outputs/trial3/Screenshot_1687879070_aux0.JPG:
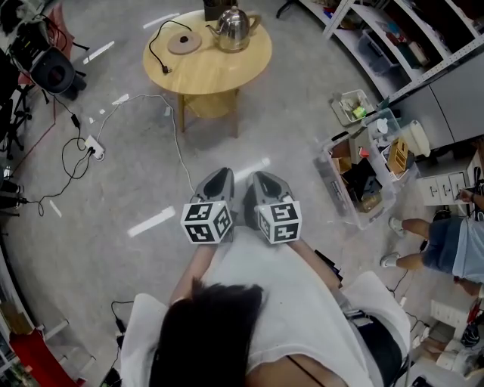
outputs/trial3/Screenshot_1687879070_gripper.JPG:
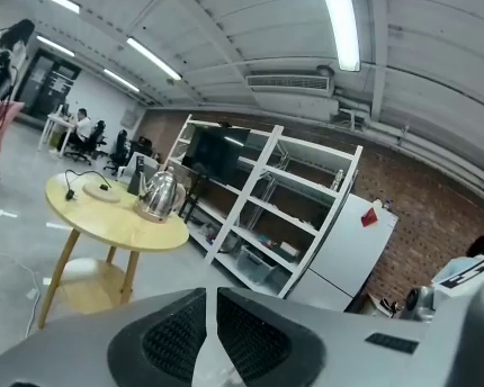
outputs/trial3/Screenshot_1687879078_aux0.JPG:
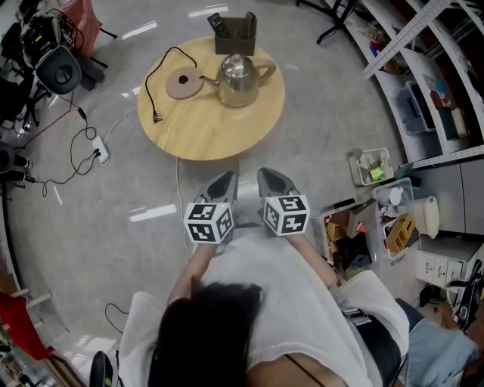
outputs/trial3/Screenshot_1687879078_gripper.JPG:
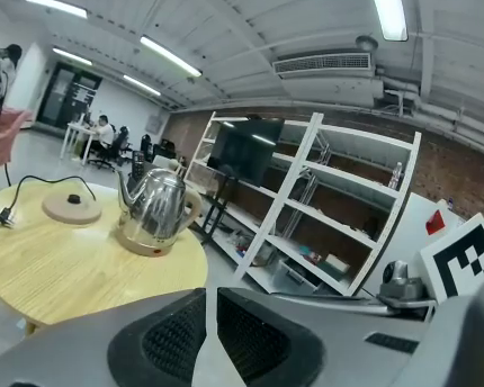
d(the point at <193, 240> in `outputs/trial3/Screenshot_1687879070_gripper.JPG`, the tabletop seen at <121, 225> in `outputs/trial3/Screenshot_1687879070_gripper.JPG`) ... 7.3 feet
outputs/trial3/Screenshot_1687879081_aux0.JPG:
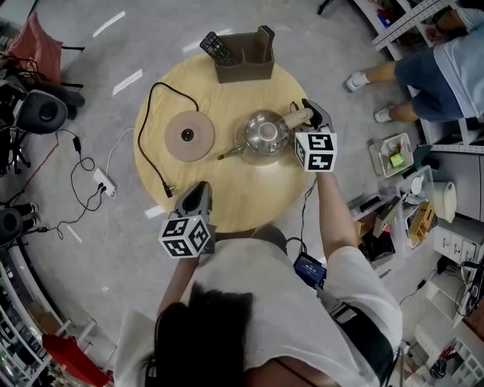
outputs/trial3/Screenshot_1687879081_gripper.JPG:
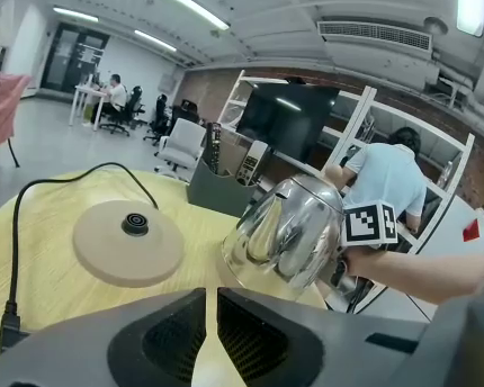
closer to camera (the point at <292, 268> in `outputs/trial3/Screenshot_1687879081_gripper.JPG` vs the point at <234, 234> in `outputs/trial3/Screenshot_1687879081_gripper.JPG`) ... the point at <292, 268> in `outputs/trial3/Screenshot_1687879081_gripper.JPG`
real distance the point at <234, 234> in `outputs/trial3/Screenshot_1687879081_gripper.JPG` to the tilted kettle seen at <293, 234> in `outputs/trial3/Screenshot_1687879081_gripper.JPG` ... 0.3 feet
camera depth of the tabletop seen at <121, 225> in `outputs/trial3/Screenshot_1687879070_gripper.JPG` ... 1.4 feet
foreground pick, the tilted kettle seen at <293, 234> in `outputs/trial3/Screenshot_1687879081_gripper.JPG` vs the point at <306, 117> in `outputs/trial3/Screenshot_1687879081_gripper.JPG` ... the tilted kettle seen at <293, 234> in `outputs/trial3/Screenshot_1687879081_gripper.JPG`
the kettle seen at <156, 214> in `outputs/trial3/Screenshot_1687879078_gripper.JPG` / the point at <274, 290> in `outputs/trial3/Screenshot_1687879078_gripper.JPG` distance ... 5.1 feet
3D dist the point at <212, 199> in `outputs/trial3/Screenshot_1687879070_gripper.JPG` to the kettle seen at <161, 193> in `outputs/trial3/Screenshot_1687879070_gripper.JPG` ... 8.4 feet
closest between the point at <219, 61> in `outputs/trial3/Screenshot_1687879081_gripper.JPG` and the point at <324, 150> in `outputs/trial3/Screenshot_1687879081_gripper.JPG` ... the point at <324, 150> in `outputs/trial3/Screenshot_1687879081_gripper.JPG`
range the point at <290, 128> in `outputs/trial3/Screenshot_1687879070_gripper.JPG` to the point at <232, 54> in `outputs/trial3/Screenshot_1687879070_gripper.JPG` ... 4.9 feet
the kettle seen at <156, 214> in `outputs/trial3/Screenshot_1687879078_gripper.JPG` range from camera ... 1.1 feet
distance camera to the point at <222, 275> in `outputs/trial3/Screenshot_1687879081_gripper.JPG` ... 0.8 feet
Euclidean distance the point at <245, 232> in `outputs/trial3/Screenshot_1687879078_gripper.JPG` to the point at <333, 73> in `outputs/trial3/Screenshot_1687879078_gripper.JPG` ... 8.2 feet
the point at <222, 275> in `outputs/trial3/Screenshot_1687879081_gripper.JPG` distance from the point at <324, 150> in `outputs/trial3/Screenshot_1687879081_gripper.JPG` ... 7.8 feet
